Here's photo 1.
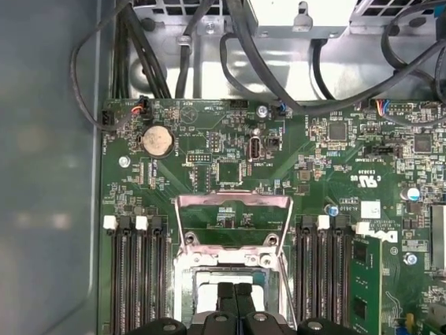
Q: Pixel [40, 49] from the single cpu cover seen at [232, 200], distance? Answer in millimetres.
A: Roughly 137 mm.
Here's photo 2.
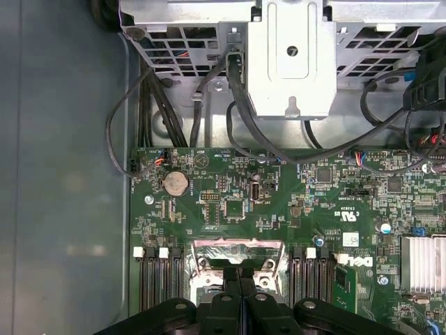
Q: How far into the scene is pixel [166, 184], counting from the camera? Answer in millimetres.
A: It's 228 mm away.
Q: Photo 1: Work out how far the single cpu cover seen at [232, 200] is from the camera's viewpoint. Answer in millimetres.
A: Close to 209 mm.
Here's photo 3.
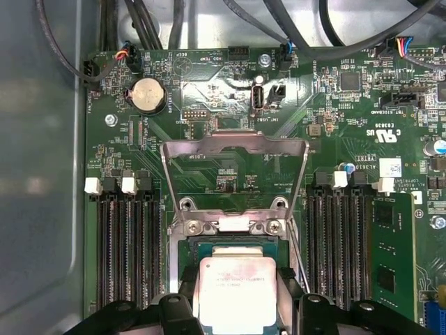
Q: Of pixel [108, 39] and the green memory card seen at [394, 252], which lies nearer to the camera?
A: Pretty sure it's the green memory card seen at [394, 252].
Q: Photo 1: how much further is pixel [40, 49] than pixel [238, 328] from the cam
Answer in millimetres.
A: Pixel [40, 49] is farther by 35 mm.
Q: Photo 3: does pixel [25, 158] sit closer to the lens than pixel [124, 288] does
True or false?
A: True.
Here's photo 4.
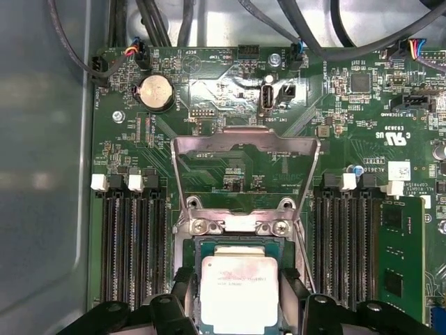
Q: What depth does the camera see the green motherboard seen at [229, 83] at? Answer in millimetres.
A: The depth is 168 mm.
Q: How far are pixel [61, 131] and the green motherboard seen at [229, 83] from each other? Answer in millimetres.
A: Roughly 97 mm.
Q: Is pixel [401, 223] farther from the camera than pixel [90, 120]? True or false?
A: False.
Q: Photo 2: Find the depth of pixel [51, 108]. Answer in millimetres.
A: That's 133 mm.
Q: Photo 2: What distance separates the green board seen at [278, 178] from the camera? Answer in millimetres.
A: 231 mm from the camera.
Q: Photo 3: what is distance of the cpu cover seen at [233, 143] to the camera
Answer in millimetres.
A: Looks like 167 mm.
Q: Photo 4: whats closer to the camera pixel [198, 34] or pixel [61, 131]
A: Pretty sure it's pixel [61, 131].
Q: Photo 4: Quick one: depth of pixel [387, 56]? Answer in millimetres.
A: I'd estimate 166 mm.
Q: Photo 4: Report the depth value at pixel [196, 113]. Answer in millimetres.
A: Pixel [196, 113] sits about 167 mm away.
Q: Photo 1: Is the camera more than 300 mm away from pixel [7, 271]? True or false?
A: False.
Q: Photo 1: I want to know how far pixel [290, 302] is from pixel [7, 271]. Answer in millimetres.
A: Around 163 mm, point to point.
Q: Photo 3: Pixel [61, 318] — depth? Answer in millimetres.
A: Close to 147 mm.
